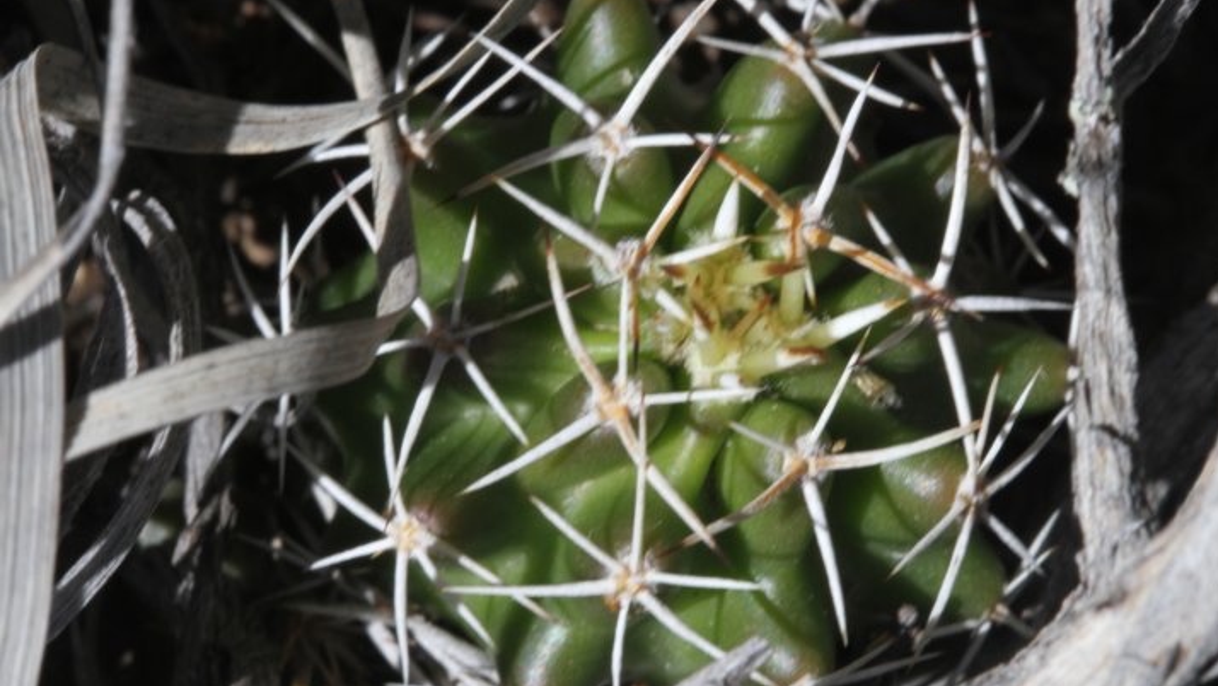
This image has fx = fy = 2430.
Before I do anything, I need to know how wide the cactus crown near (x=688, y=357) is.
Just about 6 cm.
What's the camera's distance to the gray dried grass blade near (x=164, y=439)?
Roughly 17 cm from the viewpoint.
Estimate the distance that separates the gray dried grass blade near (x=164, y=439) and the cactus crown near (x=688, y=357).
The distance is about 4 cm.
